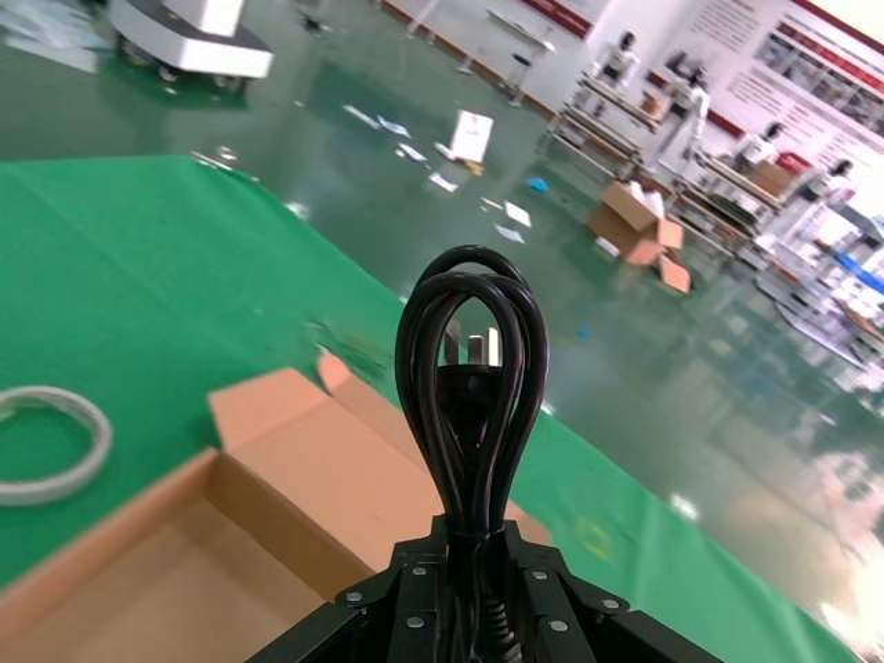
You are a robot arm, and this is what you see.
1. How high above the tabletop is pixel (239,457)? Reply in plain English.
Its height is 5 centimetres.
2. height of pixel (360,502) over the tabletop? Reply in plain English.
It's 3 centimetres up.
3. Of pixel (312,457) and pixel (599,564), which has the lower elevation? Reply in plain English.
It's pixel (599,564).
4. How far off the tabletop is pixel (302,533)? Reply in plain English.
Its height is 4 centimetres.
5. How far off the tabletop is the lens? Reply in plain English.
It's 39 centimetres up.
